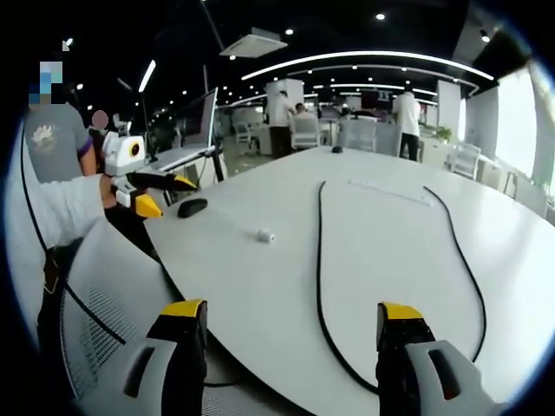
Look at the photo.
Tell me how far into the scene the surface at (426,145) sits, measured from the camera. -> 230.5 centimetres.
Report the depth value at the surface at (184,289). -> 26.5 centimetres.
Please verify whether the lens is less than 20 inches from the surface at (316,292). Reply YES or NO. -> YES.
